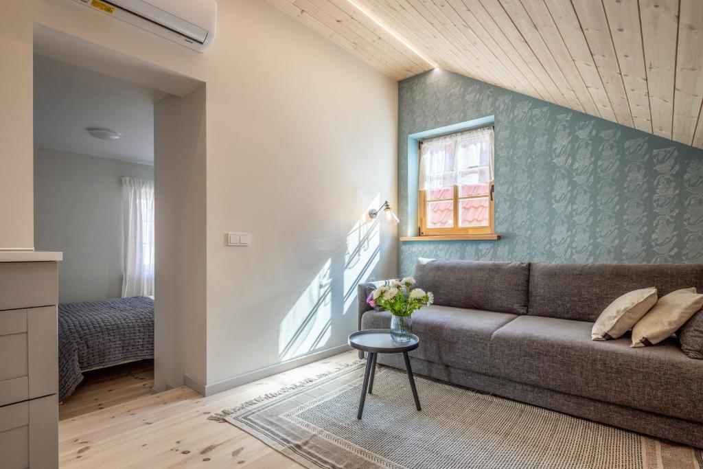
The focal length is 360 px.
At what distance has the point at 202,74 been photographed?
7.82 ft

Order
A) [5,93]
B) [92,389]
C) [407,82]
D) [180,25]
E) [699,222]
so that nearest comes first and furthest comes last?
[5,93] → [180,25] → [699,222] → [92,389] → [407,82]

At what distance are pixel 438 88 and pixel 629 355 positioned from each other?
2950mm

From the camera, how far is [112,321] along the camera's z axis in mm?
3443

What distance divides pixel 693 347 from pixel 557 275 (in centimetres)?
102

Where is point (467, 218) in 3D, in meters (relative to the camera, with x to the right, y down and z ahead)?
(1.19, -0.16, 3.73)

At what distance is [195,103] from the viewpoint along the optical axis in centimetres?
248

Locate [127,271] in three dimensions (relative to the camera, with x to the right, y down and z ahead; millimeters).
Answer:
(-3346, 553, 5395)

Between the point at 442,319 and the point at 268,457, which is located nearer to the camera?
the point at 268,457

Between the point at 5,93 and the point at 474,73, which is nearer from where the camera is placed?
the point at 5,93

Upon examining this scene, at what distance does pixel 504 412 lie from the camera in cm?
212

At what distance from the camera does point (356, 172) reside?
3.54 m

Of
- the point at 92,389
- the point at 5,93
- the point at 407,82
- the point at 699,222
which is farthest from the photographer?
the point at 407,82

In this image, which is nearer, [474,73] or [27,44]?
[27,44]

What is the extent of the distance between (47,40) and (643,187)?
3939 mm

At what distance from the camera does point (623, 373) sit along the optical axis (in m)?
1.85

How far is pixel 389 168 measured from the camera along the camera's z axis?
400cm

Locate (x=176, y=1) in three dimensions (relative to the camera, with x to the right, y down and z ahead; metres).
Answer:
(-0.97, -1.29, 1.99)

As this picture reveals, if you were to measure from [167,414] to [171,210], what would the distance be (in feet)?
4.59

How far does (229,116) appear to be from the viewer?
253 centimetres

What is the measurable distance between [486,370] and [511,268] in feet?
3.31

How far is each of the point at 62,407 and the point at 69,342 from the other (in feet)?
1.80

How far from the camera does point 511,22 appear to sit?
1909mm
